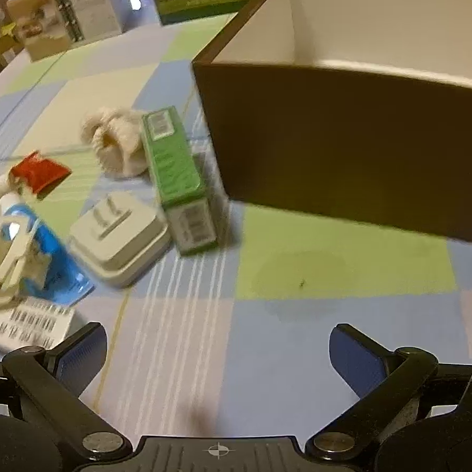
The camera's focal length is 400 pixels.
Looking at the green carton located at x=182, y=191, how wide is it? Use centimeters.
3.0 centimeters

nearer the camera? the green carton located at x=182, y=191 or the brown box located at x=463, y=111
The brown box, I think.

